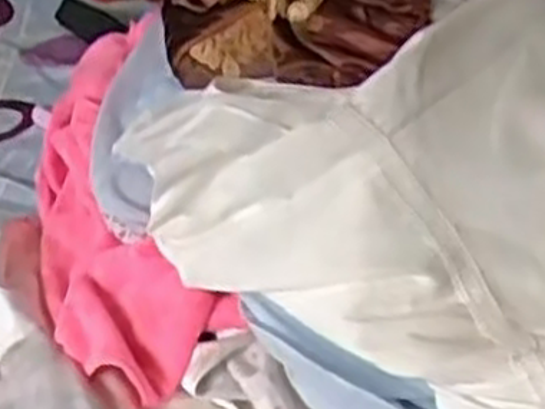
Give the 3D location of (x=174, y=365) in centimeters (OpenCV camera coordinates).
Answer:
(-6.2, 10.2, 69.7)

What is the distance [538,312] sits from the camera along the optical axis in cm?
63.1

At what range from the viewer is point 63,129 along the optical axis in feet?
2.661

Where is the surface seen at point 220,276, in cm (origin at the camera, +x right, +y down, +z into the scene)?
(-3.2, 4.4, 67.0)

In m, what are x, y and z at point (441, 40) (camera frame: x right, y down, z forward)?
(0.104, -0.101, 0.652)

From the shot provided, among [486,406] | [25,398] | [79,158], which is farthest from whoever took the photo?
[79,158]

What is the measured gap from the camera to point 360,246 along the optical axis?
2.091 ft

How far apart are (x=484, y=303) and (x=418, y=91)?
0.132m

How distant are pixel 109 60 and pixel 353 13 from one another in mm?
239

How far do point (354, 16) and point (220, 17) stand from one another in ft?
0.315

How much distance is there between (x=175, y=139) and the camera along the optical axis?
2.190ft

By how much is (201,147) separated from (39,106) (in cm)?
38.7

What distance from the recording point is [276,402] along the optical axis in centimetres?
66.4

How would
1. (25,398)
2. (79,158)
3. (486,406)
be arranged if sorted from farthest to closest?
(79,158) > (25,398) > (486,406)

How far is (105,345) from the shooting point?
0.695 meters

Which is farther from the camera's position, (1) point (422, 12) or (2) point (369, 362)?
(1) point (422, 12)

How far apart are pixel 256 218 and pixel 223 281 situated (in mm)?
45

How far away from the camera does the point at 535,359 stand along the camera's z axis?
0.599 metres

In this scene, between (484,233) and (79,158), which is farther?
(79,158)

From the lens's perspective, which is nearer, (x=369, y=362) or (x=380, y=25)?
(x=369, y=362)

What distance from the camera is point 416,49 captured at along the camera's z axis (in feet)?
2.104

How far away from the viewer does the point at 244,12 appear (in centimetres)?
71.9

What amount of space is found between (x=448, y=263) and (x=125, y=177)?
0.234 m
